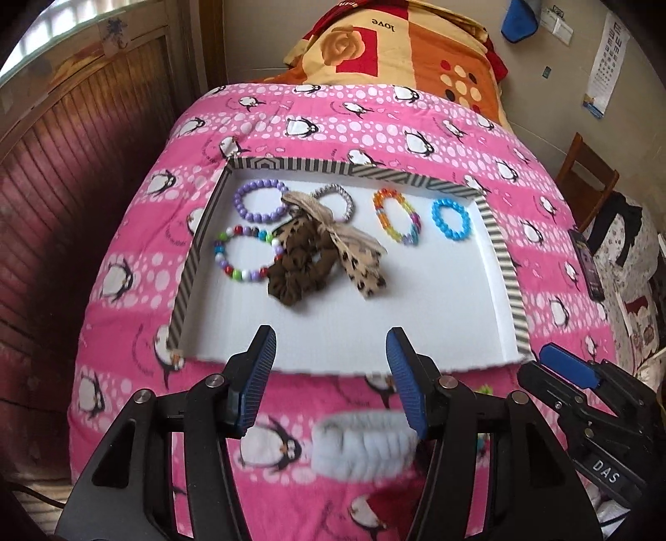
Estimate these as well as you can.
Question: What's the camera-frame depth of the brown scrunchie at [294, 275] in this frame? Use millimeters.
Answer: 214

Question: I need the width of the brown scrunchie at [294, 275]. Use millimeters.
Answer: 45

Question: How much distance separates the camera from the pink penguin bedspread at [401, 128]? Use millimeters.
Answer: 369

